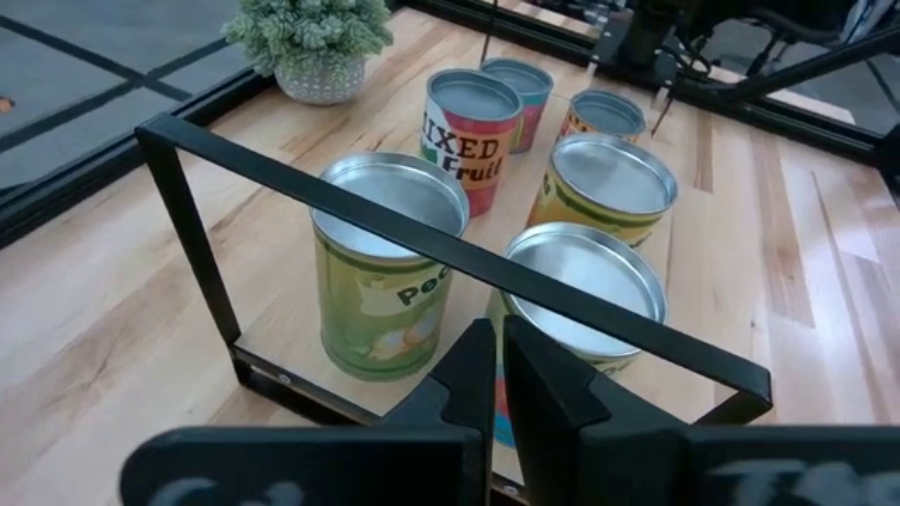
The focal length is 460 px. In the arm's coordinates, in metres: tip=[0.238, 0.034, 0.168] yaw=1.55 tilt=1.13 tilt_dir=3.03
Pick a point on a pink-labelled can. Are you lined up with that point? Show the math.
Pink-labelled can: at (516, 72)
Where the gripper would land if lowered straight down: below the picture
Offset right in the picture ≈ 0.056 m
Offset up in the picture ≈ 0.325 m
Picture right, in the arm's axes = (cos(yaw), sin(yaw)) = (cos(1.55), sin(1.55)) = (0.021, 1.000)
Picture up, in the arm's axes = (-sin(yaw), cos(yaw)) = (-1.000, 0.021)
Move = offset right × picture right + offset up × picture up = 0.056 × (0.021, 1.000) + 0.325 × (-1.000, 0.021) = (-0.324, 0.063) m
Goal = tip + move = (0.238, 0.034) + (-0.324, 0.063) = (-0.086, 0.097) m
Distance to move = √((-0.324)² + 0.063²) = 0.330 m
Lined up (within 0.02 m)? 0.330 ≥ 0.02, so no
